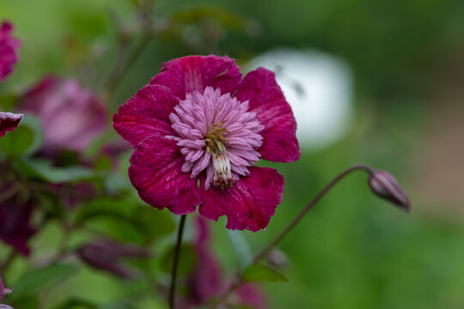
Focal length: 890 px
distance camera the small dark bud near x=388, y=189
Answer in a sentence. -> In camera coordinates, the small dark bud near x=388, y=189 has a depth of 32.3 cm.
distance camera the ruffled flower center near x=216, y=136
Answer in a sentence. -> In camera coordinates, the ruffled flower center near x=216, y=136 has a depth of 29.8 cm.
distance camera the dark green leaf near x=42, y=279
Answer in a sentence. -> In camera coordinates, the dark green leaf near x=42, y=279 has a depth of 32.9 cm.
distance camera point x=220, y=166
Answer in a sentence. -> In camera coordinates, point x=220, y=166 has a depth of 28.9 cm.
distance camera the magenta petal near x=271, y=115
Answer in a sentence. -> In camera coordinates, the magenta petal near x=271, y=115 has a depth of 29.8 cm.
